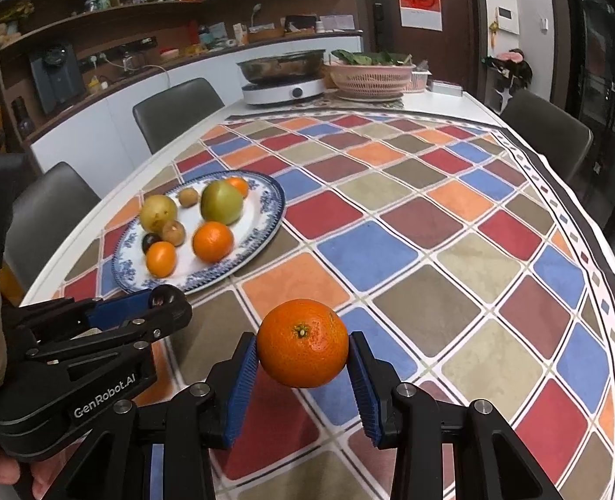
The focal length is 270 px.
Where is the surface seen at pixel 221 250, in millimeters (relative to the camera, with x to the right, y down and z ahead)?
(-74, 0, 227)

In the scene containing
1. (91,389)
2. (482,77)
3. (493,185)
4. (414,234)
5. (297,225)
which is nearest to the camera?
(91,389)

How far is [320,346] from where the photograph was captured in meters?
0.102

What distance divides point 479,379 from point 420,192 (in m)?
0.219

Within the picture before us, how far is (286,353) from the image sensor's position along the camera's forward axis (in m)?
0.101

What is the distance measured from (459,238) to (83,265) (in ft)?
1.532

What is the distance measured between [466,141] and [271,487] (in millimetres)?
550

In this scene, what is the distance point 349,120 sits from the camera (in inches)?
19.83

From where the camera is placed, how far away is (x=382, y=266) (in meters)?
0.221

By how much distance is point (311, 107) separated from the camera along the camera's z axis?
0.625 meters

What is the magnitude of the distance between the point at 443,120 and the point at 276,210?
48.2 cm

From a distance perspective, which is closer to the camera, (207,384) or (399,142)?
(207,384)

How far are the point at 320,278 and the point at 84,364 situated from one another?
17.9 cm

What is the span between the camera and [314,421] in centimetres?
13.9

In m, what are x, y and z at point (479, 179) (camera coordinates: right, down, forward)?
(0.239, -0.101, 0.310)

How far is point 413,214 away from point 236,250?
0.181 meters

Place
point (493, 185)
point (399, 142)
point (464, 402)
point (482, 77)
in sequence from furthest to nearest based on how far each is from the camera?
1. point (482, 77)
2. point (399, 142)
3. point (493, 185)
4. point (464, 402)

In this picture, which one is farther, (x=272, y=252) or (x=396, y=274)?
(x=272, y=252)

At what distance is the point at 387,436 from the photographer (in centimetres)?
6.1

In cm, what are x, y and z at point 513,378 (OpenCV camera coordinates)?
(14.7, 8.7, 13.2)

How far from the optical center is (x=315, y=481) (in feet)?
0.363

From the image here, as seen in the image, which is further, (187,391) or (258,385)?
(258,385)

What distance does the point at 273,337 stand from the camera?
10.5 cm
